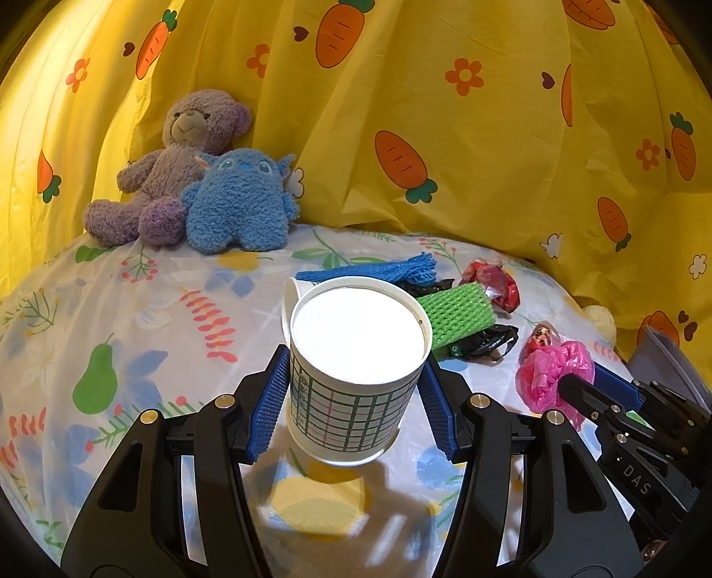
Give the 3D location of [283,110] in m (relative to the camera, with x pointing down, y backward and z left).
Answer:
(-0.314, -0.411, 0.126)

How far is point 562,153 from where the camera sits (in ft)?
1.057

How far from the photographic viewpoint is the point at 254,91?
434 millimetres

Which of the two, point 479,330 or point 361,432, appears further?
point 479,330

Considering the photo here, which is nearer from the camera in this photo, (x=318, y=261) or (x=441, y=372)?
(x=441, y=372)

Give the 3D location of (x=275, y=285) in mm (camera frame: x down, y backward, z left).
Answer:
(3, -328, 96)

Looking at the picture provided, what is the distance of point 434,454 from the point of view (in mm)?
166

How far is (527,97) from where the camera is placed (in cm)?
30.2

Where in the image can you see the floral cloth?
(134, 320)

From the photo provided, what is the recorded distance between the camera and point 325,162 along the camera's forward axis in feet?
1.331

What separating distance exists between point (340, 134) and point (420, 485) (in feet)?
1.446

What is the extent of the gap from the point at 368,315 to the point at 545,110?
48.0 cm

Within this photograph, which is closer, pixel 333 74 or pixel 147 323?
pixel 147 323

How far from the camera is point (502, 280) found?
325mm

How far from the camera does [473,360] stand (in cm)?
26.3

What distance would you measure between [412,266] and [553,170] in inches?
13.28

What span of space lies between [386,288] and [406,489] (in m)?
0.141

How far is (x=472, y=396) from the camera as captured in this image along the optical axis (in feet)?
0.245
